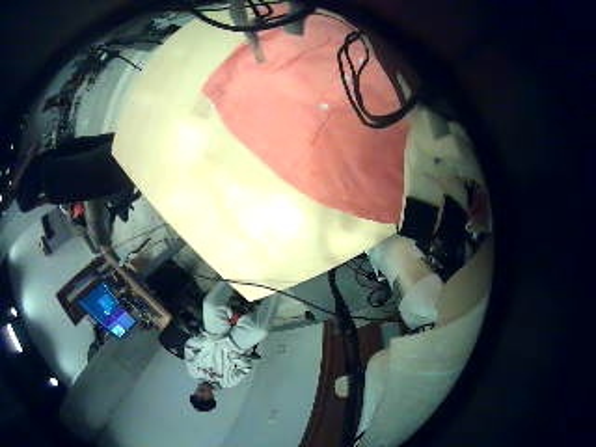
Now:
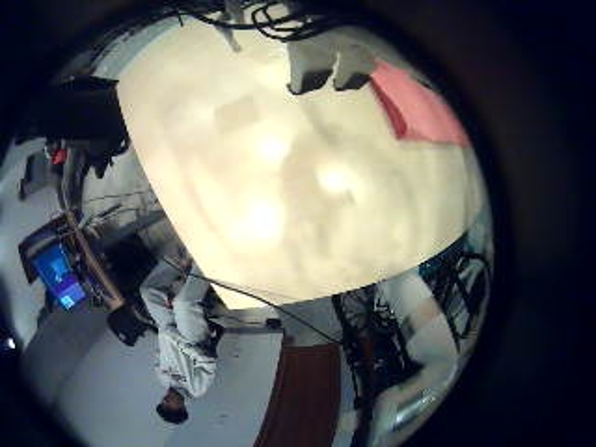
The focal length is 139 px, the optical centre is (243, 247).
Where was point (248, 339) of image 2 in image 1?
[293, 334]
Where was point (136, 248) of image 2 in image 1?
[175, 271]
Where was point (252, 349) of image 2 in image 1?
[297, 342]
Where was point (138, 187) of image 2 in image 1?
[161, 220]
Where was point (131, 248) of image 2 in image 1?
[169, 273]
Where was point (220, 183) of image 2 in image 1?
[213, 215]
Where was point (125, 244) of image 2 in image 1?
[163, 271]
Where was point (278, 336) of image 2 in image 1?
[319, 326]
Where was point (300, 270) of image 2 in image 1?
[287, 259]
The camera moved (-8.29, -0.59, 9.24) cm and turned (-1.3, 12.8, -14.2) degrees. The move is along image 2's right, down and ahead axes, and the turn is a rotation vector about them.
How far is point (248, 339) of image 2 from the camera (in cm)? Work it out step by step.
Match in image 1: (293, 334)
Lens distortion: too large to triangulate
Estimated depth ≈ 159.1 cm
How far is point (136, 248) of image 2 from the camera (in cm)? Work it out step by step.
Match in image 1: (175, 271)
Lens distortion: too large to triangulate
Estimated depth ≈ 153.4 cm
